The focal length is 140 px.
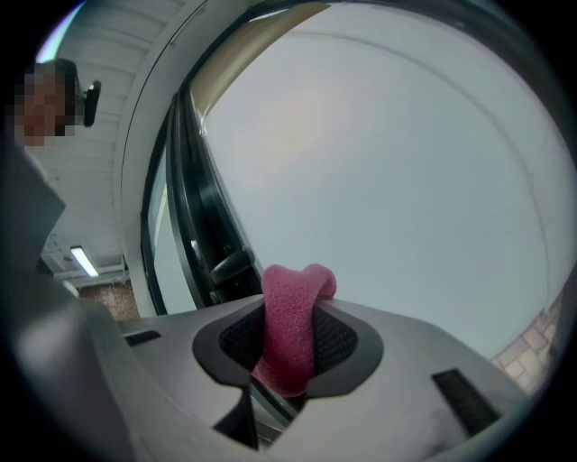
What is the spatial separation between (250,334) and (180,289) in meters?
0.697

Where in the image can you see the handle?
(230,263)

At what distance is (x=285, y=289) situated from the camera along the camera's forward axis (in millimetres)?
90

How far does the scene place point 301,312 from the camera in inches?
3.38

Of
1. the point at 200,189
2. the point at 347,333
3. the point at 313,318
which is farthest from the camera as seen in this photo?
the point at 200,189

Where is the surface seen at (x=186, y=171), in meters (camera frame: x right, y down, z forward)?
(-0.276, -0.149, 0.294)

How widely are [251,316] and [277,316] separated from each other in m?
0.020

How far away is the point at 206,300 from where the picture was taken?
21.3cm

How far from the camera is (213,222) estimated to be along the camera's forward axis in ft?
0.831

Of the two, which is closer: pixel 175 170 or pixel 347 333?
pixel 347 333

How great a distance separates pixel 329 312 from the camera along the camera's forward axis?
0.241 ft

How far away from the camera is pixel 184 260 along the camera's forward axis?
0.775 ft

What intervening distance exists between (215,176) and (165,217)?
0.655m

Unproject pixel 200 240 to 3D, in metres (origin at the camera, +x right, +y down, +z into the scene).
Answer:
(-0.175, 0.024, 0.237)

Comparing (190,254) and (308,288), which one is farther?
(190,254)

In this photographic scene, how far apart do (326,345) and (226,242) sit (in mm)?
219

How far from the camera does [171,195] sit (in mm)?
279

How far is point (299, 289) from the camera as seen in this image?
0.090 m
